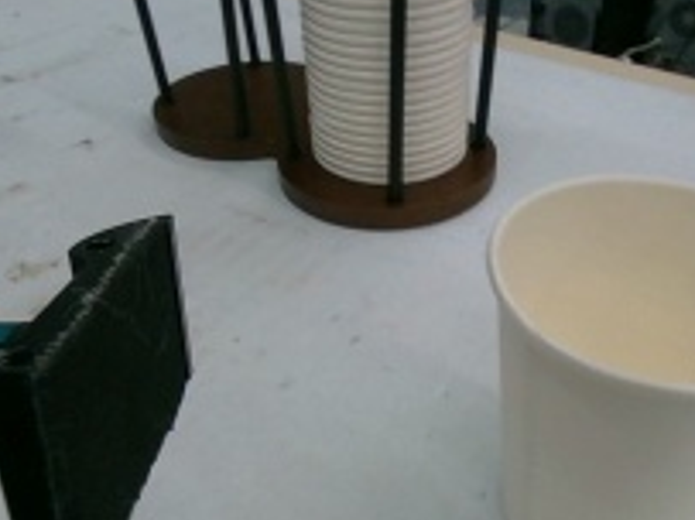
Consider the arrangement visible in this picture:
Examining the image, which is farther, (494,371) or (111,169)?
(111,169)

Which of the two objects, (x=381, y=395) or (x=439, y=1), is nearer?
(x=381, y=395)

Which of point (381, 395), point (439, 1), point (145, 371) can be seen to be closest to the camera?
point (145, 371)

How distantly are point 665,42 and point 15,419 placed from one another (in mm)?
1844

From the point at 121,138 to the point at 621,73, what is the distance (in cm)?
30.0

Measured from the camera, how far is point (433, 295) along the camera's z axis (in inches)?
11.57

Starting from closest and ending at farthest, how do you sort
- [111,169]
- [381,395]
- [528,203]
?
[528,203] < [381,395] < [111,169]

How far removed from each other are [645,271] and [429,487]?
89 mm

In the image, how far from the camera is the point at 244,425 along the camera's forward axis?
0.805 feet

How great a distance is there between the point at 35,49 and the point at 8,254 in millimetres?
255

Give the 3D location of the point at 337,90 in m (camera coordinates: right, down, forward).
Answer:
(-0.004, -0.073, 0.326)

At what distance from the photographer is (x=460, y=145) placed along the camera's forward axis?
1.144ft

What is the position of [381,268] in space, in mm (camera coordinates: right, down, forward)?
(15, 4, 311)

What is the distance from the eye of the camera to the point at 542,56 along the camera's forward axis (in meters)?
0.48

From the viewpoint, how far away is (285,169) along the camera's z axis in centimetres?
36.0

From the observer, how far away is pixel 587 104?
42.6 centimetres

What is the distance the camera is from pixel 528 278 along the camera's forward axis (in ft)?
0.61

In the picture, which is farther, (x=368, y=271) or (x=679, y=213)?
(x=368, y=271)

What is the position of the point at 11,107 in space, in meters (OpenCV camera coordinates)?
(-0.198, -0.090, 0.459)

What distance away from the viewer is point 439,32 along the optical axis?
307 mm

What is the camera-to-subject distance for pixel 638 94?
0.43 metres

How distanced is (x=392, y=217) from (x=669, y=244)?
0.15m

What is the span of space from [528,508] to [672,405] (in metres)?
0.07
